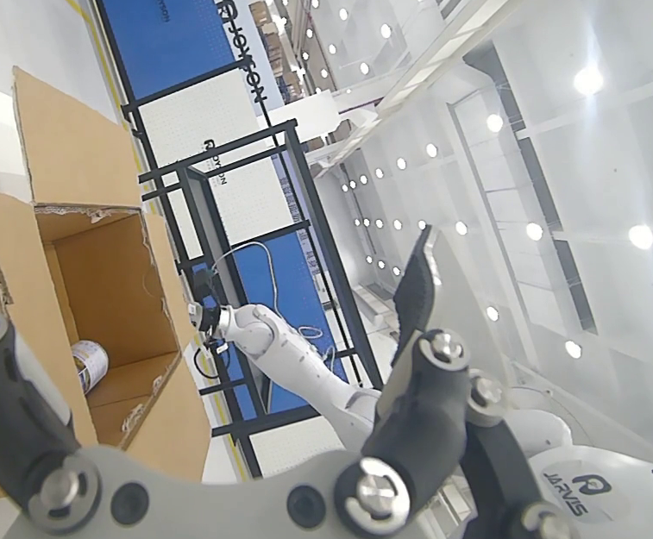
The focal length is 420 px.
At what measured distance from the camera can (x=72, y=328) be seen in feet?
1.883

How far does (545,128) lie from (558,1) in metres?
1.265

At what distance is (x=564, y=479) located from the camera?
522 millimetres

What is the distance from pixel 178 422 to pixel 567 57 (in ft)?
17.009

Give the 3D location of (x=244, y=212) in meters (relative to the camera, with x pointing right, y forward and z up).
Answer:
(-0.657, 3.345, 0.460)

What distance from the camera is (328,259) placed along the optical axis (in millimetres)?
1254

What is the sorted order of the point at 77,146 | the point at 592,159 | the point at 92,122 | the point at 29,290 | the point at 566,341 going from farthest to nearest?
the point at 566,341 > the point at 592,159 > the point at 92,122 > the point at 77,146 > the point at 29,290

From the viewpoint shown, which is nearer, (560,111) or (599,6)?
(599,6)

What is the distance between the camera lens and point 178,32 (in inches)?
117.90

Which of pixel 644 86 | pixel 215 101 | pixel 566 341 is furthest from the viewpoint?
pixel 566 341

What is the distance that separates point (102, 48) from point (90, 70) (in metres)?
0.545

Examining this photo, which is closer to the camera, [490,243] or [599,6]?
[599,6]

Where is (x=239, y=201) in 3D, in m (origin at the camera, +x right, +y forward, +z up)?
(-0.698, 3.328, 0.552)

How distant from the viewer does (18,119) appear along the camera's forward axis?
273 mm

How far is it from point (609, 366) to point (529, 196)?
2.012 meters

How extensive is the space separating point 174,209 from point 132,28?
1571mm

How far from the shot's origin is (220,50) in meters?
3.076

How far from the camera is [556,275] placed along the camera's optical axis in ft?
17.707

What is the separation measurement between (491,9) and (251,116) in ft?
9.969

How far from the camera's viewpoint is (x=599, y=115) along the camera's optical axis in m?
4.386

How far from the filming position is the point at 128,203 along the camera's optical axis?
20.42 inches

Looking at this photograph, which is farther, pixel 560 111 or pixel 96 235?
pixel 560 111

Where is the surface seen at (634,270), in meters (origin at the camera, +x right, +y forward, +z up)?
(2.959, 4.702, 0.013)
